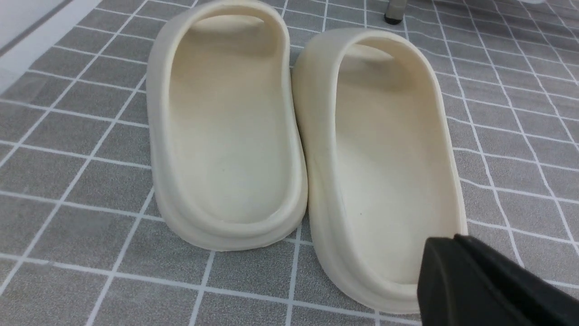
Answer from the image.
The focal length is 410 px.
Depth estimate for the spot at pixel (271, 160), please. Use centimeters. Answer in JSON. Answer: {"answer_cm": 26.1}
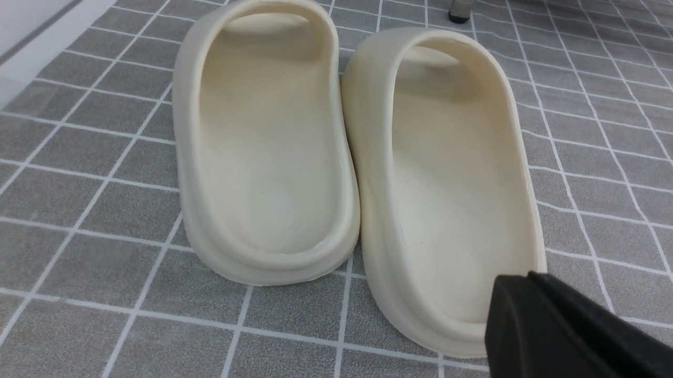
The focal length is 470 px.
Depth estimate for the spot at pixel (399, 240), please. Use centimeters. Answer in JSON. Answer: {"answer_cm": 22.6}
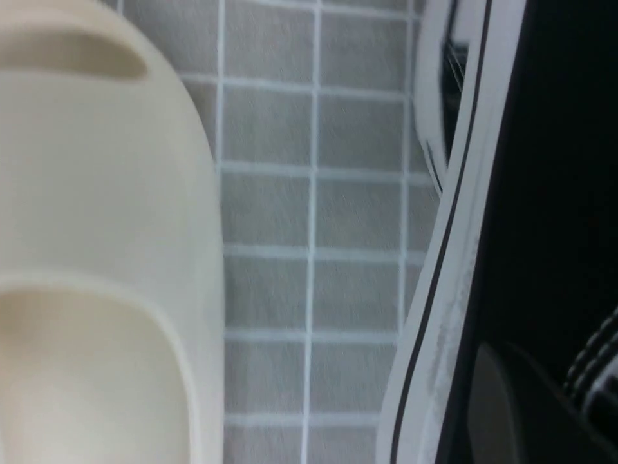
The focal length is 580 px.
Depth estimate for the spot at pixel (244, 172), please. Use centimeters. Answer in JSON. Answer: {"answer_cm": 29.0}
